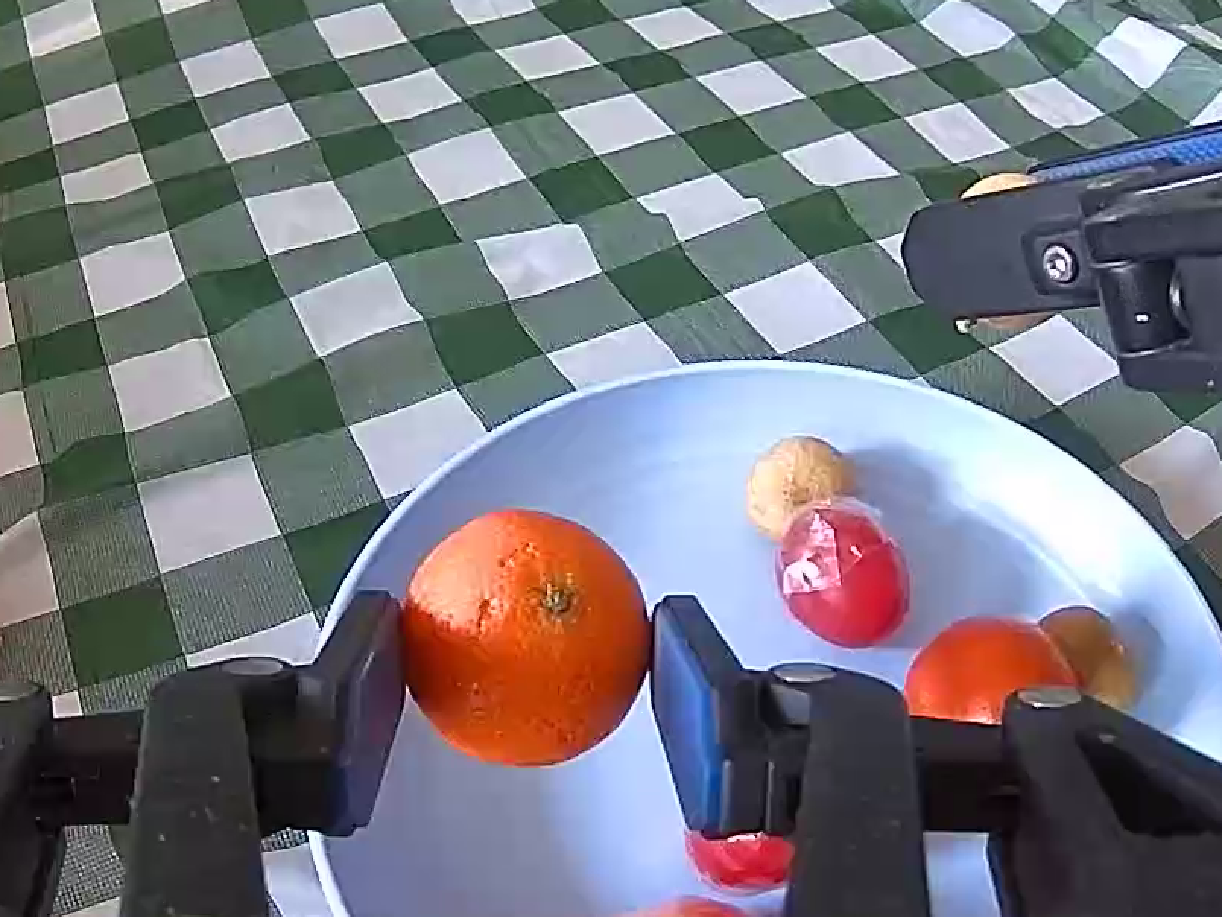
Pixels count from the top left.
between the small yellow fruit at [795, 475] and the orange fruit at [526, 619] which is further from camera the small yellow fruit
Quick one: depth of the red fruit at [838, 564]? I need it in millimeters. 231 millimeters
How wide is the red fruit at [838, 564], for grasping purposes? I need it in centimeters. 2.7 centimeters
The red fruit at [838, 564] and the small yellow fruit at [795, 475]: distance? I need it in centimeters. 3.1 centimeters
